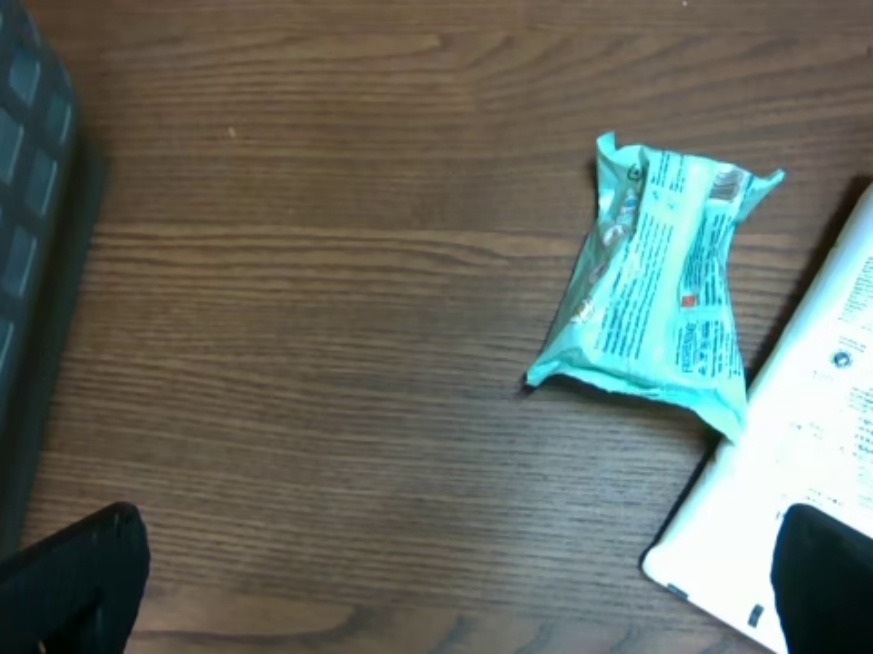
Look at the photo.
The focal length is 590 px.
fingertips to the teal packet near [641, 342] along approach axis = 12 centimeters.
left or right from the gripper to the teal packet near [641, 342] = Right.
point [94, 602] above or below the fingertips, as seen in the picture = Below.
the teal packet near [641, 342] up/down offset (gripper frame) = Down: 3 centimeters.
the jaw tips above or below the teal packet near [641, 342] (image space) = Below.
